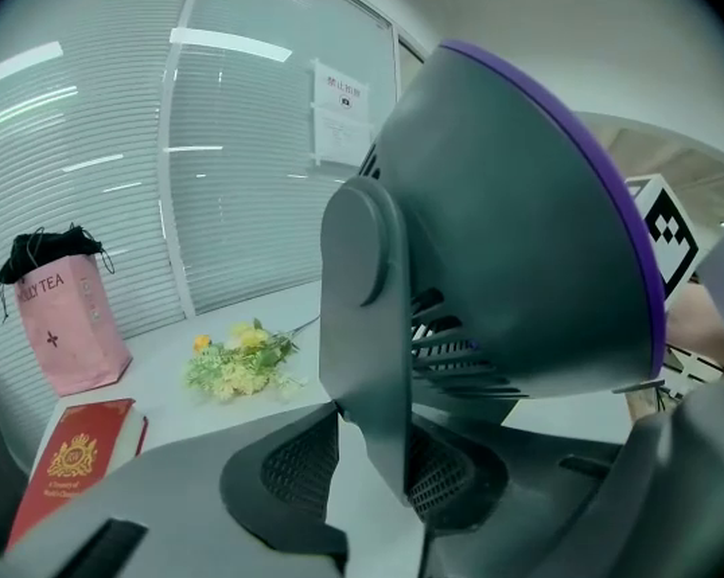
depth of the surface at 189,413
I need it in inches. 8.7
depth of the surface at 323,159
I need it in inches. 30.5
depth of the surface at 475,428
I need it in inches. 2.4
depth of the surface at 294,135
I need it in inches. 26.4
